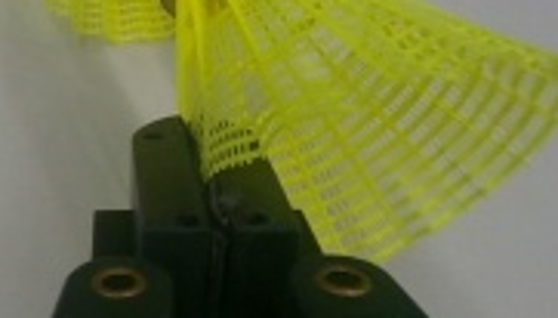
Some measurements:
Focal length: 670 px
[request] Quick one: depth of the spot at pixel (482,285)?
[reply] The estimated depth of the spot at pixel (482,285) from the camera is 18 cm.
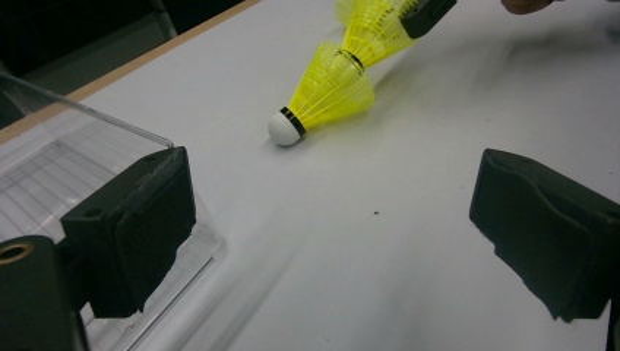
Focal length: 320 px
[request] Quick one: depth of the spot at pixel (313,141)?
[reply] The estimated depth of the spot at pixel (313,141) from the camera is 26 cm.
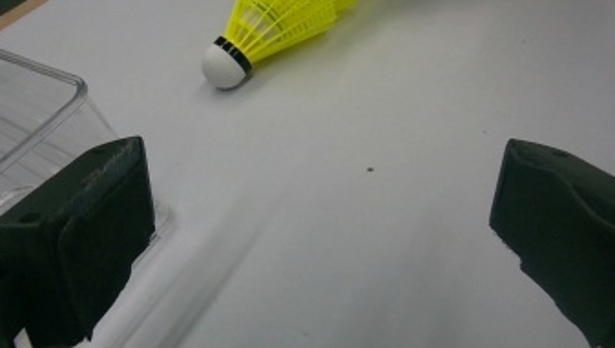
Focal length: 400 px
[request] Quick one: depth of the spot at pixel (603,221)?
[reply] The estimated depth of the spot at pixel (603,221) from the camera is 7 cm.
